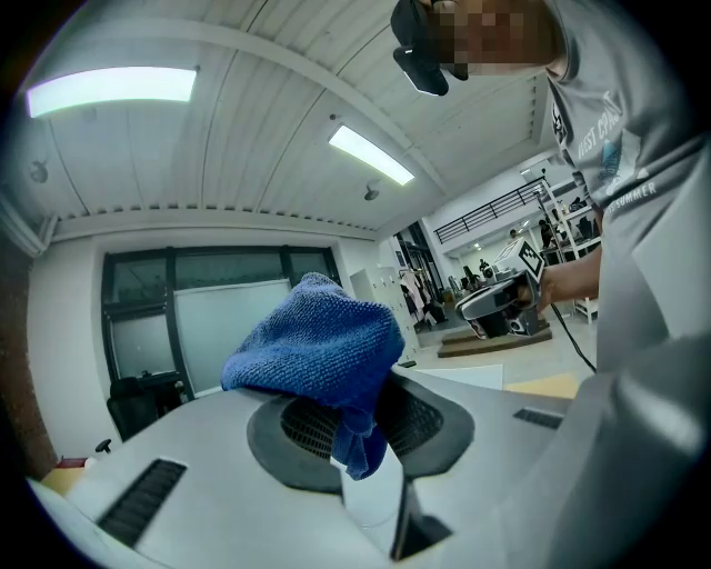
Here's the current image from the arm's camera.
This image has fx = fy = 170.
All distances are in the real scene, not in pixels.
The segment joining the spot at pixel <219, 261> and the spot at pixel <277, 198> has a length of 1.26 m.
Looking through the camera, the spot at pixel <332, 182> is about 2.10 m away.
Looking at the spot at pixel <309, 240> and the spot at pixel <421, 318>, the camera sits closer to the spot at pixel <309, 240>.
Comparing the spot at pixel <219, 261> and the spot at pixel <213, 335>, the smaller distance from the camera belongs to the spot at pixel <213, 335>.
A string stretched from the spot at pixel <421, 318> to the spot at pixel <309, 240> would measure 3.22 m.
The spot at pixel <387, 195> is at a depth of 2.76 m.
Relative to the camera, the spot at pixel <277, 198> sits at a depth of 2.04 m.
